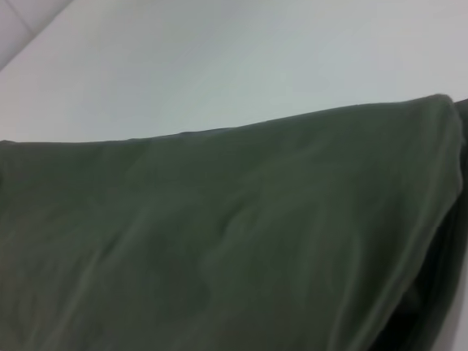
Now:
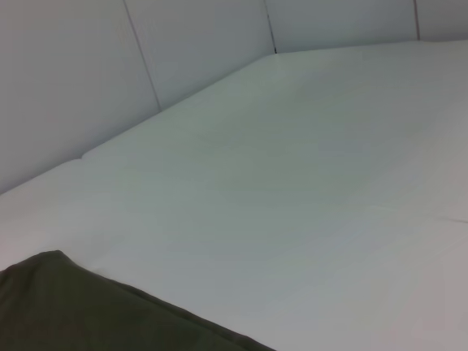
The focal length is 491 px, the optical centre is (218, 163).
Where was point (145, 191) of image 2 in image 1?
[36, 110]
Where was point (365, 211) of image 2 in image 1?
[221, 59]
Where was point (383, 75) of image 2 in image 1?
out of view
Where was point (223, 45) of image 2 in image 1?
out of view
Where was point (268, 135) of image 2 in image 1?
[135, 27]
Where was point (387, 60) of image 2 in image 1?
out of view
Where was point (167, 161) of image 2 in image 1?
[49, 79]
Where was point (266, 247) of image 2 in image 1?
[148, 114]
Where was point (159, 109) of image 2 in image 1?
[30, 38]
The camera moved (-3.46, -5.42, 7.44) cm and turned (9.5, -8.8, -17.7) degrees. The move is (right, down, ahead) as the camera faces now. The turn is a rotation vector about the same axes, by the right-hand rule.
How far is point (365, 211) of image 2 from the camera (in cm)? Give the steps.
Same point in image 1: (221, 59)
Lens distortion: small
With the camera's turn undone = (221, 59) rotated by (-9.5, 8.8, 17.7) degrees = (314, 157)
Shift in y = 157 - 211 = -54 px
Pixels from centre = 157 - 163 = -6 px
Depth = (focal length × move down - pixels from centre × move ahead) / shift = (491 × (-5.42) - (-6) × 7.44) / (-54) = (-2661.22 - (-44.64)) / (-54) = -2616.58 / (-54) = 48.5 cm
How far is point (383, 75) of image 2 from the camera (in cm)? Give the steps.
Same point in image 1: out of view, so can't triangulate
Estimated depth ≈ 86.9 cm
